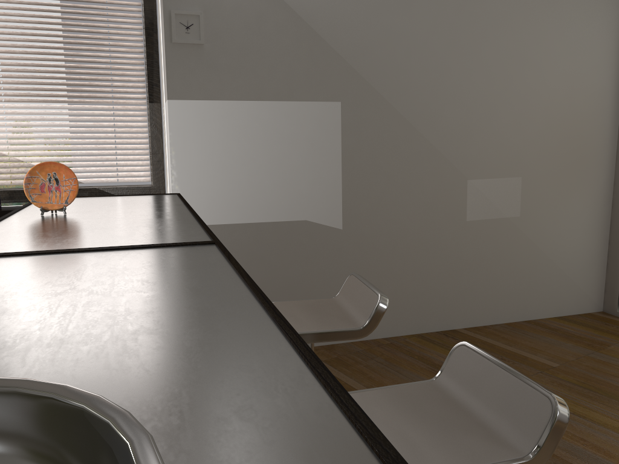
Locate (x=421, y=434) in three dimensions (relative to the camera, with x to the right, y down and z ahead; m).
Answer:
(0.25, 0.45, 1.20)

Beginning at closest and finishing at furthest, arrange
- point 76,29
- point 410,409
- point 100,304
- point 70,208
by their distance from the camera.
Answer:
point 100,304 → point 410,409 → point 70,208 → point 76,29

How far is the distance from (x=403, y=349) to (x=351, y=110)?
1639 mm

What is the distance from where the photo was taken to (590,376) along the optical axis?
126 inches

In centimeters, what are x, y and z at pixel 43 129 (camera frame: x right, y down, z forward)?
(-163, -63, 327)

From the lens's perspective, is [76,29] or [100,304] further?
[76,29]

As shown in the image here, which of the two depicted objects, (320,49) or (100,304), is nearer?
(100,304)

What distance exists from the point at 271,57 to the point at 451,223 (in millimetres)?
1718

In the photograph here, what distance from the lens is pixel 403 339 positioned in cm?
382

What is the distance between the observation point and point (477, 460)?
1.09m

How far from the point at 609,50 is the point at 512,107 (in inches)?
37.2

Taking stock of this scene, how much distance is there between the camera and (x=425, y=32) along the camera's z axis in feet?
11.8

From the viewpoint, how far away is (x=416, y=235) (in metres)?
3.81

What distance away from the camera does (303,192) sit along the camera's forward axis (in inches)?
138

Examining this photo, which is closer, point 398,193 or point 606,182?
point 398,193

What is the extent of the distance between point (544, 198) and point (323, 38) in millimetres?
2080

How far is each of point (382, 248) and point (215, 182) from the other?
1240mm

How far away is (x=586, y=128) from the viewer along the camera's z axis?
4.11 meters

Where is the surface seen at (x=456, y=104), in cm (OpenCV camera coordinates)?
(103, -89, 374)

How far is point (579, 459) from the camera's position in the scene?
2.37 metres

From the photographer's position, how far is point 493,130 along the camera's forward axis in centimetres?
386

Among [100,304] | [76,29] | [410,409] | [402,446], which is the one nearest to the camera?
[100,304]

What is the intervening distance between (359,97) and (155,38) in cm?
134
